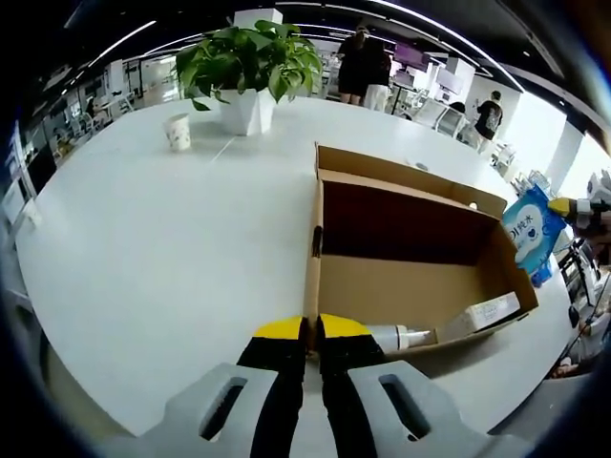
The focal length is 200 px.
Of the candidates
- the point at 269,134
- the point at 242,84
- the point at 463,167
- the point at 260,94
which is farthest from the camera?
the point at 463,167

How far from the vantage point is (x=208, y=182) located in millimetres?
318

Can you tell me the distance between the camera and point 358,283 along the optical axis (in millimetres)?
215

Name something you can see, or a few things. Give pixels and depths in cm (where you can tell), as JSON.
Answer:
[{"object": "small flat carton", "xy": [482, 314]}, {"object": "potted plant", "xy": [249, 72], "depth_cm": 31.4}, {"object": "white table", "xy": [143, 248], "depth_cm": 21.0}, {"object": "cardboard shoe box", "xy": [411, 286], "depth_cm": 21.7}, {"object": "paper cup", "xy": [178, 132], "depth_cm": 35.1}, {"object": "box lid", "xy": [401, 172], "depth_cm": 34.0}]

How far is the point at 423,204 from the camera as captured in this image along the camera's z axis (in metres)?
0.201

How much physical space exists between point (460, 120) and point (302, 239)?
11.057ft

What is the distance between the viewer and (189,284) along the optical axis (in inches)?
7.62

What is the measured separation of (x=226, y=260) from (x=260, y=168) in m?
0.204

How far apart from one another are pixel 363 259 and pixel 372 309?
65 mm

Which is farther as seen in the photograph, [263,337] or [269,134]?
[269,134]

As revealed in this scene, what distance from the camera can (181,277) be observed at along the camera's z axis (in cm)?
19.7

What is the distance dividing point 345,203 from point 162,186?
13.24 inches

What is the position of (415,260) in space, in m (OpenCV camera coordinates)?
(0.139, 0.045, 0.244)

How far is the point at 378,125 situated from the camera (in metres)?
0.672

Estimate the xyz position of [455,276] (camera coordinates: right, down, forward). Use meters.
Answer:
(0.209, 0.072, 0.232)

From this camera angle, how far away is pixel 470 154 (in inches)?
29.92

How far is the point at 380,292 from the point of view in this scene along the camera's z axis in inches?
8.26

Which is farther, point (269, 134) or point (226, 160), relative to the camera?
point (269, 134)
